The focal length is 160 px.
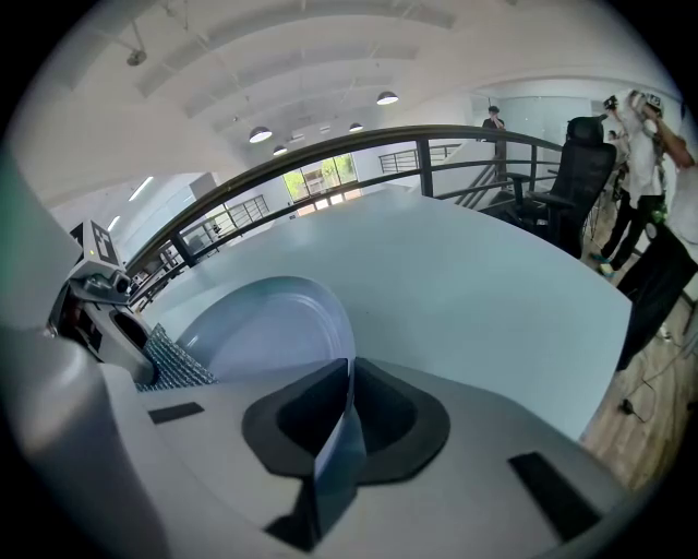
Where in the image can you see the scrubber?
[176,364]

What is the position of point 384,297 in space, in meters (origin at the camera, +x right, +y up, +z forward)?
(0.042, -0.024, 0.197)

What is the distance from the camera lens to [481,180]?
2.176 metres

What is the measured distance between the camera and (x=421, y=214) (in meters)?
0.358

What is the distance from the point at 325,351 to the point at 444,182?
9.660 ft

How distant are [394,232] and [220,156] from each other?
19.459 feet

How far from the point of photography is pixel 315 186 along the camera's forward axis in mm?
6219

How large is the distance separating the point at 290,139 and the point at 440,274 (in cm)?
665.1

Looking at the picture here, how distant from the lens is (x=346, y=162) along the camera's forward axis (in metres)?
5.907

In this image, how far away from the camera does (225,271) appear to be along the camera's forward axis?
0.438 metres

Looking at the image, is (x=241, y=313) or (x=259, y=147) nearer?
(x=241, y=313)

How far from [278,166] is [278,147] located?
19.393 ft

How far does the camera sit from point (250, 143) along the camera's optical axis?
3985mm

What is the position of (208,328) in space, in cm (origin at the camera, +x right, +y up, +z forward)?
(-18.6, -6.6, 17.2)

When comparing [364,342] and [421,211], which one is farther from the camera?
[421,211]

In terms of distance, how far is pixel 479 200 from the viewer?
2.450m

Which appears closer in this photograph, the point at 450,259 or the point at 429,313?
the point at 429,313

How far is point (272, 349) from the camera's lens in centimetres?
15.4

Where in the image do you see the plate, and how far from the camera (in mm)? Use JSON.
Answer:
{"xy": [263, 329], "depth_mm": 170}
